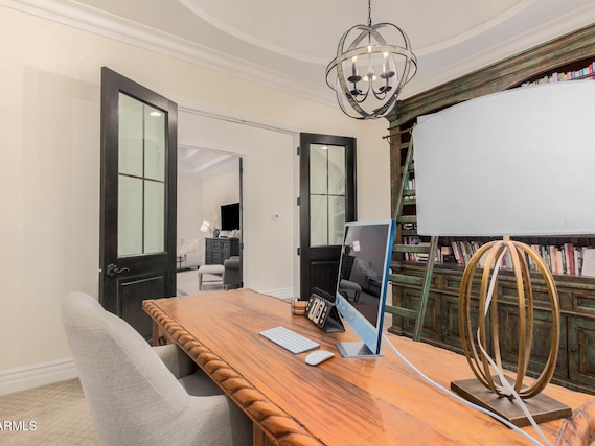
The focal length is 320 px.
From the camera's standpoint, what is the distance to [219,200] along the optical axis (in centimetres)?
886

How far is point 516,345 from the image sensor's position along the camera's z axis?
2.41 metres

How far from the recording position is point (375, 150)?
4345 millimetres

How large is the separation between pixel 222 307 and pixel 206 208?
8.15m

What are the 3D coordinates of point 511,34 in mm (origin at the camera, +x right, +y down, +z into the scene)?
(1905, -1674, 2864)

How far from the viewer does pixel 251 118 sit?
3518 millimetres

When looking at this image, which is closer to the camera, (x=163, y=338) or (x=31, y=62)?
(x=163, y=338)

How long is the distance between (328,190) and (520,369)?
361 cm

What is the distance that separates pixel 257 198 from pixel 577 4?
3.51m

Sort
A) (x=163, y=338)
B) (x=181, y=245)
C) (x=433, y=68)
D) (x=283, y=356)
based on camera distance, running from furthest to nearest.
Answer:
1. (x=181, y=245)
2. (x=433, y=68)
3. (x=163, y=338)
4. (x=283, y=356)

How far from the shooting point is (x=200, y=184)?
31.3ft

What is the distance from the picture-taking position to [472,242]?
292 centimetres

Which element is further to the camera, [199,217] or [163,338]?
[199,217]

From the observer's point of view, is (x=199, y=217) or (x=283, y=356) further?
(x=199, y=217)

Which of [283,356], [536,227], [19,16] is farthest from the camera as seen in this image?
[19,16]

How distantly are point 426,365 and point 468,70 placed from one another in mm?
3399

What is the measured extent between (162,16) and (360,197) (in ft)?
9.79

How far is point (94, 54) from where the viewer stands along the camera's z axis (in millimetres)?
2567

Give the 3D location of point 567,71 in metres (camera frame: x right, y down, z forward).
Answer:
(2.13, -1.20, 2.55)

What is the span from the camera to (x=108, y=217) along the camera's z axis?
2201 mm

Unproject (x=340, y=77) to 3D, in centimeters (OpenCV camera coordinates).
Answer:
(26, -89, 196)

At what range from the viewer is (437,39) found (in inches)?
121

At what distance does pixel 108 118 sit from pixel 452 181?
7.62ft
